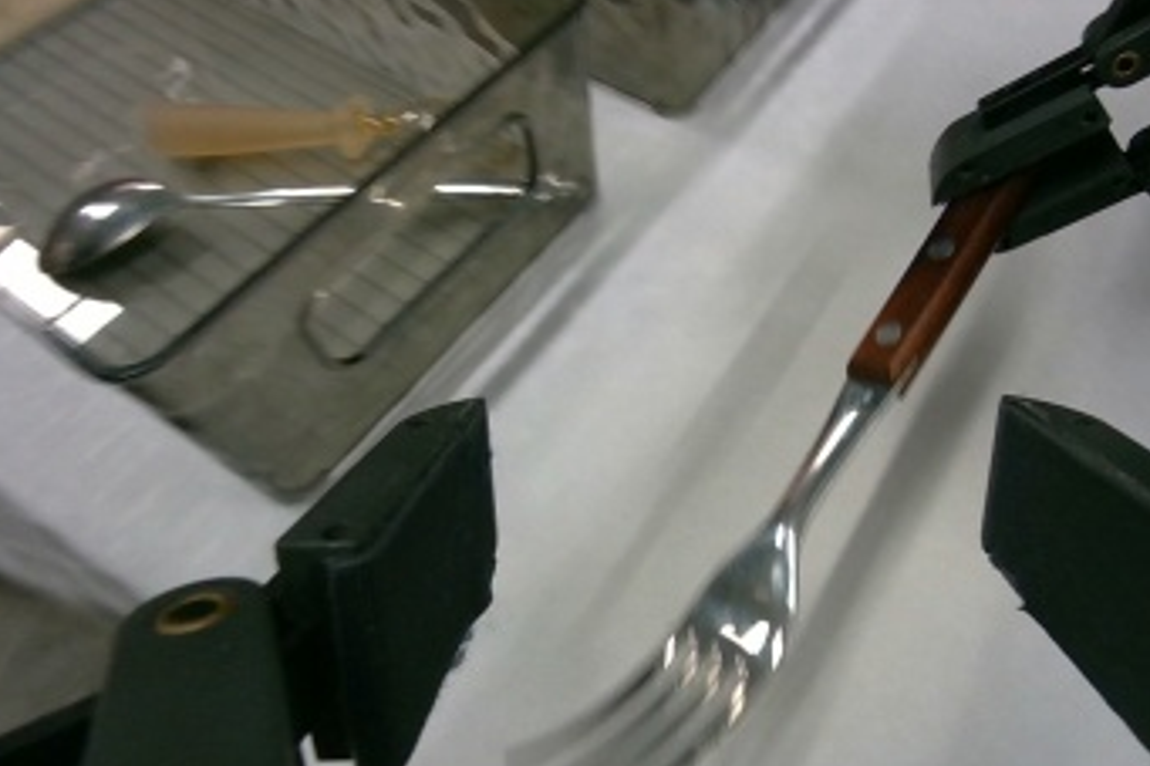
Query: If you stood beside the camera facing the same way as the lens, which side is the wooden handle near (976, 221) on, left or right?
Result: right
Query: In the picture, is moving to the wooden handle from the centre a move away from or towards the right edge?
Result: towards
